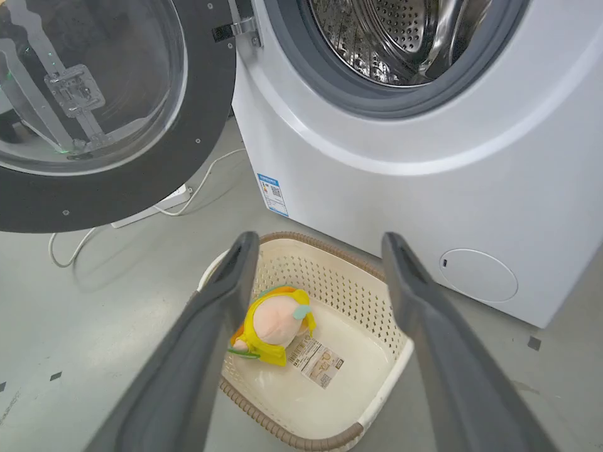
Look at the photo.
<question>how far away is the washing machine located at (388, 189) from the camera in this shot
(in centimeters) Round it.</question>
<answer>Roughly 47 cm</answer>
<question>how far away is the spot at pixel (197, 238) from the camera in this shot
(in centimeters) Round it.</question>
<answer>Roughly 81 cm</answer>
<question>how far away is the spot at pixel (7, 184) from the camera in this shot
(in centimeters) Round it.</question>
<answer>Roughly 38 cm</answer>
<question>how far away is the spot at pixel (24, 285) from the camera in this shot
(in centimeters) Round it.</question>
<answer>Roughly 82 cm</answer>
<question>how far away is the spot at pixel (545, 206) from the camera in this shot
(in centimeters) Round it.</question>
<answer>Roughly 33 cm</answer>
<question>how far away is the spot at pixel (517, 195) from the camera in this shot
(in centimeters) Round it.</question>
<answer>Roughly 35 cm</answer>
